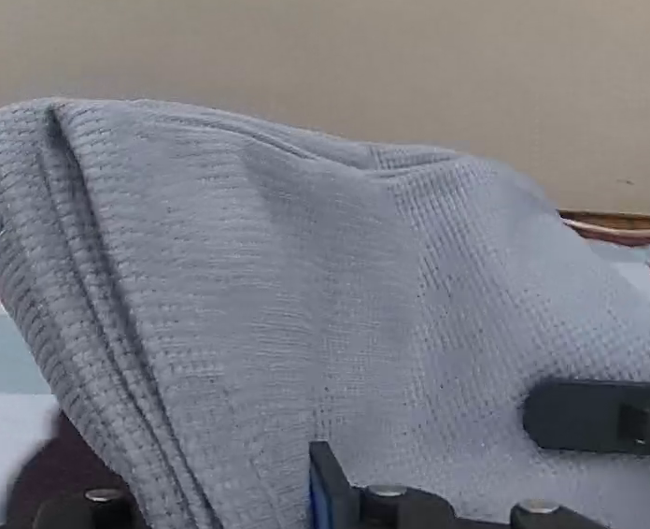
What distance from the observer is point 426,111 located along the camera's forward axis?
1.692 ft

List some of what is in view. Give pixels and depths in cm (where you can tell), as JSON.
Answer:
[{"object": "beige sofa", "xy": [138, 3], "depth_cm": 41.6}, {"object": "grey waffle-knit garment", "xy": [288, 302]}]

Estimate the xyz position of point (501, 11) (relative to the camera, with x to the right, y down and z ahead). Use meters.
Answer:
(0.132, -0.185, 0.473)

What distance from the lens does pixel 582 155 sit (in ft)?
1.88

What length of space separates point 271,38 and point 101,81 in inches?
4.71

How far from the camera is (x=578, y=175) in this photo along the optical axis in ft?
1.92

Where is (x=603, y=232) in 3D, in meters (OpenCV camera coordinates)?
(0.264, -0.033, 0.616)

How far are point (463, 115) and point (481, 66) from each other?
4.3cm

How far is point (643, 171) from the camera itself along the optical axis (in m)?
0.60

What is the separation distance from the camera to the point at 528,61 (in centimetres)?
50.4

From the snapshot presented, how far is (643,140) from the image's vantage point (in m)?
0.57

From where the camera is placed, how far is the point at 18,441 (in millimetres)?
324

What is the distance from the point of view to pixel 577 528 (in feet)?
0.29
